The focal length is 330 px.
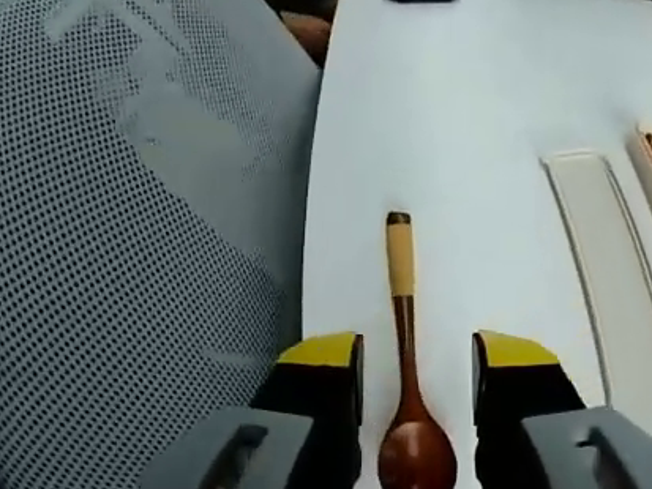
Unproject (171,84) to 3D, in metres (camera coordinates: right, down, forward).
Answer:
(-0.095, -0.084, 0.162)

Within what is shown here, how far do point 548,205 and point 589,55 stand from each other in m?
0.21

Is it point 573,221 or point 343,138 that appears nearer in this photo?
point 573,221

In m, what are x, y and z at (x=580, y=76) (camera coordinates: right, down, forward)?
(0.236, -0.156, 0.217)

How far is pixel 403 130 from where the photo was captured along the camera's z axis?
0.24 m

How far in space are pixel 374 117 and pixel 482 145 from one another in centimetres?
8.9

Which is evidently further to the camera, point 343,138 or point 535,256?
point 343,138

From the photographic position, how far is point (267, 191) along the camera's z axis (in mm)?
237

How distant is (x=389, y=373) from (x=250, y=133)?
180mm

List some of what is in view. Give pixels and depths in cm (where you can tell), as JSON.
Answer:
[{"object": "spoon", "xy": [408, 387], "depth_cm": 16.2}, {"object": "lid", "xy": [614, 283], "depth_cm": 15.1}, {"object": "bench", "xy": [488, 117], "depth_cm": 22.4}, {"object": "chair", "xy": [93, 210]}]

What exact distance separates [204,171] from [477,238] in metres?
0.17

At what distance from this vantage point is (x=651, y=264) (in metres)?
0.14

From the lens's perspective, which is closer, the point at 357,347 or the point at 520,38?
the point at 357,347

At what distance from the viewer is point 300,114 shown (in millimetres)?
274

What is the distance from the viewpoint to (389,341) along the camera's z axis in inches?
7.18

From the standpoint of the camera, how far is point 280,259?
9.35 inches

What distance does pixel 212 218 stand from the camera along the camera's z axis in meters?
0.19

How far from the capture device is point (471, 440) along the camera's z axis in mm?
147
